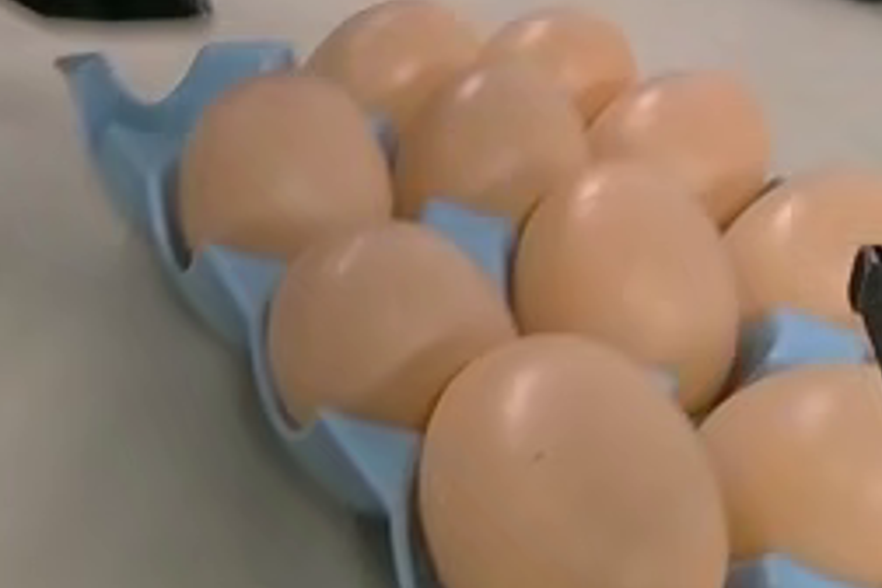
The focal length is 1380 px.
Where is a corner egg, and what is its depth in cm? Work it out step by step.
Pixel: (285, 169)
Edge pixels: (180, 166), (386, 166)
Size in the image = 386 - 180 = 206 px
True size: about 4.0 cm
Depth = focal length * true size / size in the image = 1380 * 4.0 / 206 = 26.8 cm
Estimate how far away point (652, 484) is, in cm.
18.7
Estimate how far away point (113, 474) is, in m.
0.243
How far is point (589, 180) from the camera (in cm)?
26.2
